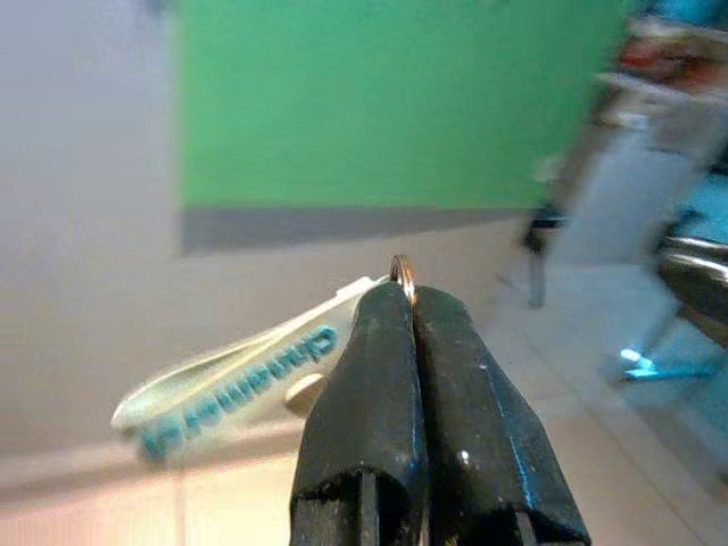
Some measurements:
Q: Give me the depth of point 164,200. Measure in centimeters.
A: 57.1
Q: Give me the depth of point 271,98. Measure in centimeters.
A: 53.5
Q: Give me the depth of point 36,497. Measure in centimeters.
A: 79.3
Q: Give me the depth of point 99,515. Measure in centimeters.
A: 80.8
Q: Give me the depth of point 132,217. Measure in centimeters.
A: 57.3
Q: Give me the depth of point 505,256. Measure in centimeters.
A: 85.7
